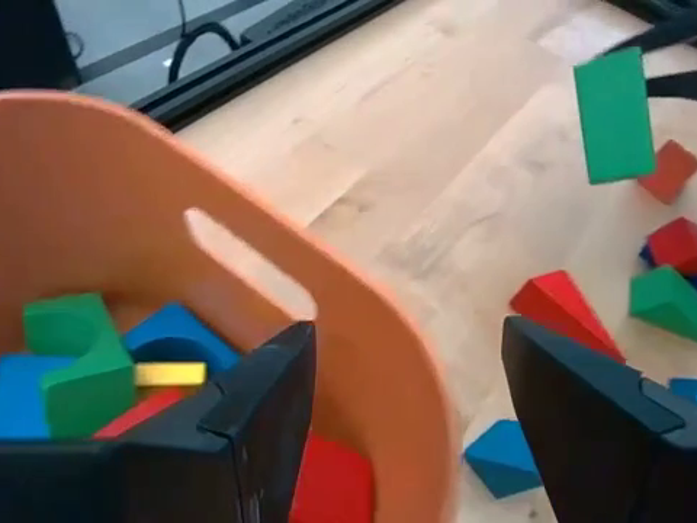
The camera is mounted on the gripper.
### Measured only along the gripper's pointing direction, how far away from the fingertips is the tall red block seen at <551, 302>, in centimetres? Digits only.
14.2

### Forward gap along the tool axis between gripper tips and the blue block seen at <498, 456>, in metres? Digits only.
0.079

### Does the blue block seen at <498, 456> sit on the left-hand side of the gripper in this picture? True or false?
false

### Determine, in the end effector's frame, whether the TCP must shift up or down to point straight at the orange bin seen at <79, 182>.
up

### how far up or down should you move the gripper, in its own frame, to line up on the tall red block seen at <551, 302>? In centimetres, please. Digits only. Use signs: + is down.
5.3

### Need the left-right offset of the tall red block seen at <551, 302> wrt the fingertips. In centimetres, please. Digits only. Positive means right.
9.4

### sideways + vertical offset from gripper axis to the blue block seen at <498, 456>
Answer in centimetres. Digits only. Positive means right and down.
[5.3, 10.3]

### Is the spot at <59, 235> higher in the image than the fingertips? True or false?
true

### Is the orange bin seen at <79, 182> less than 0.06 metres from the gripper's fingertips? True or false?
false

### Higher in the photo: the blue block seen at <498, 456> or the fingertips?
the fingertips

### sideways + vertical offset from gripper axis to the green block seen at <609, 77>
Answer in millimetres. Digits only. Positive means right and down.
[111, -64]

